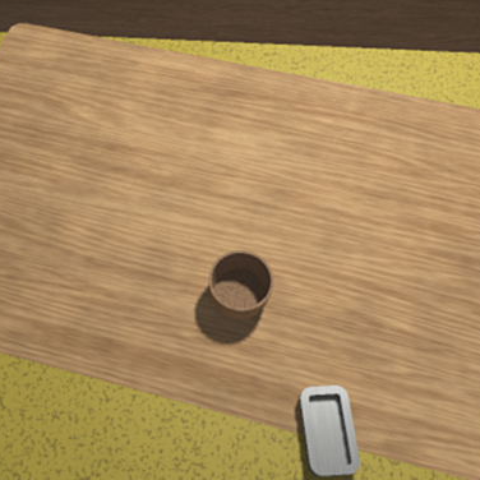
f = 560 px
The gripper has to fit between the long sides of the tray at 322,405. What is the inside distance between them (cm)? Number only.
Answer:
2.9
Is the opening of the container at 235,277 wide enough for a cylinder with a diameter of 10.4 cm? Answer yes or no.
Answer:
no
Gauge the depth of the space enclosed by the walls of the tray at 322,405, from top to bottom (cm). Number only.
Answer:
0.8
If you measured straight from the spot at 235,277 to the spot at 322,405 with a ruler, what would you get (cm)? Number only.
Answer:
14.8
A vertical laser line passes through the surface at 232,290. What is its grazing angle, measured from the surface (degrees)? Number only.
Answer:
90
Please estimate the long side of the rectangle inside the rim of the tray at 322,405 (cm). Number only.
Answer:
6.1
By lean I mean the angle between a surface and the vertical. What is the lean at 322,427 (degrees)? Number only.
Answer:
90
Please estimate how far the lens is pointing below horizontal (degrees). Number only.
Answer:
63
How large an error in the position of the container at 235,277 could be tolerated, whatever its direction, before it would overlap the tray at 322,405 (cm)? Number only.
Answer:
8.3
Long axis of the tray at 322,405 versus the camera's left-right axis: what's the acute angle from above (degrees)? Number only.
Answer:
85
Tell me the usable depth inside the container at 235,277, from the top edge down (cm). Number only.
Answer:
3.4
